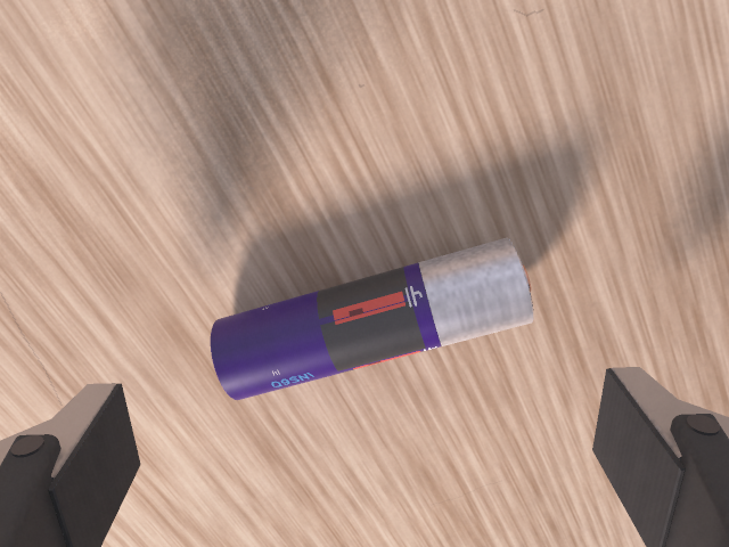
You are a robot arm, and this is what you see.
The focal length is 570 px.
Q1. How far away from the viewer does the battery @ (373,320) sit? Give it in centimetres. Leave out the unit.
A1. 11.2

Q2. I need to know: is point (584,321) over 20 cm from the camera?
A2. no

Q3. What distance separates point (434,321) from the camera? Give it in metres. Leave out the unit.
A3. 0.111

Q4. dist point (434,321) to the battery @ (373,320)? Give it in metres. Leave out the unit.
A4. 0.012

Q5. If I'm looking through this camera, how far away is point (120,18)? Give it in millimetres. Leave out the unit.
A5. 104

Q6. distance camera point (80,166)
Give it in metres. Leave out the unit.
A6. 0.116

